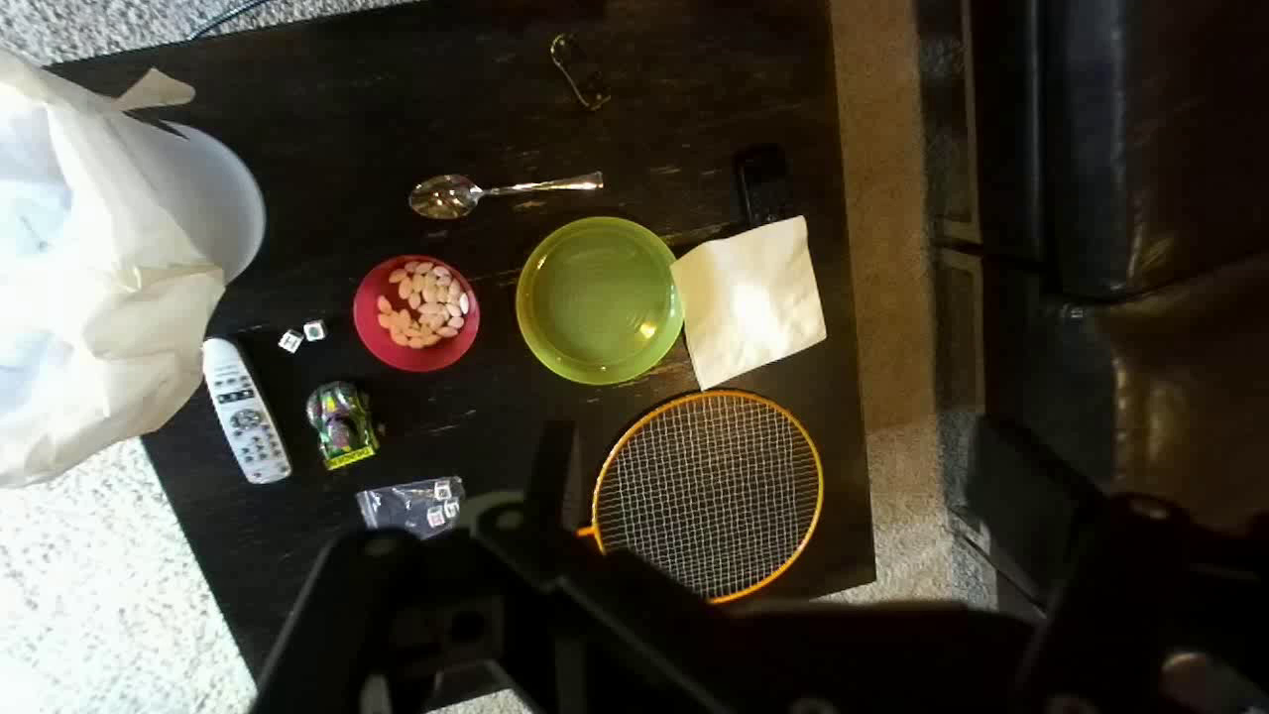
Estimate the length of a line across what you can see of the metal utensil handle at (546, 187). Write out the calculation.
Actual size ≈ 11.2 cm
Endpoints: (495, 196), (602, 179)
Size in pixels = √((602 − 495)² + (196 − 179)²) = 108 px
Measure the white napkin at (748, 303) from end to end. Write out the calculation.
Actual size ≈ 15.3 cm
Endpoints: (685, 321), (815, 284)
Size in pixels = √((815 − 685)² + (321 − 284)²) = 135 px
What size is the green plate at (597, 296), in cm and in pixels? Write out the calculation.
Actual size ≈ 18.3 cm
Endpoints: (584, 219), (610, 383)
Size in pixels = √((610 − 584)² + (383 − 219)²) = 166 px
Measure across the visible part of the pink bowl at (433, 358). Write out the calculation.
Actual size ≈ 12.6 cm
Endpoints: (353, 313), (479, 313)
Size in pixels = 479 − 353 = 126 px
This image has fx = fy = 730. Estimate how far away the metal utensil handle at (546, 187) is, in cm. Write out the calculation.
Depth = focal length × actual size / size in pixels = 730 × 11.2 / 108 = 75.7 cm
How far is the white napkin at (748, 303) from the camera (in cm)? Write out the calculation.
Depth = focal length × actual size / size in pixels = 730 × 15.3 / 135 = 82.7 cm
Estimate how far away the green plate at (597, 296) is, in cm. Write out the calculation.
Depth = focal length × actual size / size in pixels = 730 × 18.3 / 166 = 80.5 cm
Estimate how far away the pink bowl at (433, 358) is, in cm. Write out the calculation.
Depth = focal length × actual size / size in pixels = 730 × 12.6 / 126 = 73.0 cm
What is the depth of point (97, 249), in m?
0.427
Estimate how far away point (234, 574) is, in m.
0.831
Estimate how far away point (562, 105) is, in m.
0.735
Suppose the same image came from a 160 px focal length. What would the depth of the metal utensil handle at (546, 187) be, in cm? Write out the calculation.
Depth = focal length × actual size / size in pixels = 160 × 11.2 / 108 = 16.6 cm
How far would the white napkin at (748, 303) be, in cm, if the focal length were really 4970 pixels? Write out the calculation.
Depth = focal length × actual size / size in pixels = 4970 × 15.3 / 135 = 563.3 cm
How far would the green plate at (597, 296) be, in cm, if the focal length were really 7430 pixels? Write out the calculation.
Depth = focal length × actual size / size in pixels = 7430 × 18.3 / 166 = 819.1 cm
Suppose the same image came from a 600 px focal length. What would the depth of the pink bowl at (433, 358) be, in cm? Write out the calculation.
Depth = focal length × actual size / size in pixels = 600 × 12.6 / 126 = 60.0 cm
